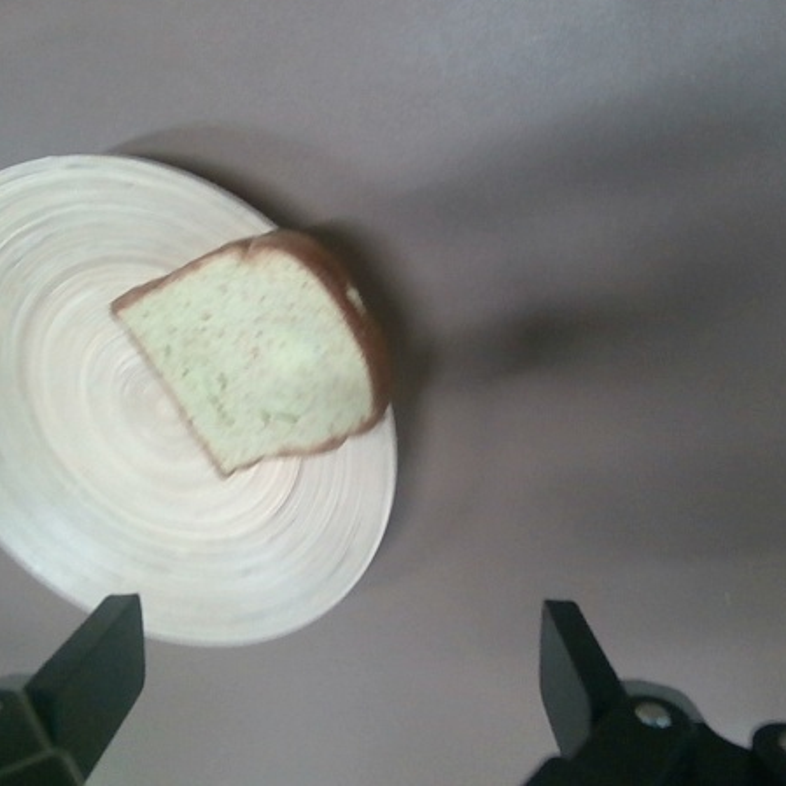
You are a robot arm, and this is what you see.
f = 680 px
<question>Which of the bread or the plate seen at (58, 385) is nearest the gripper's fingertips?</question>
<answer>The bread</answer>
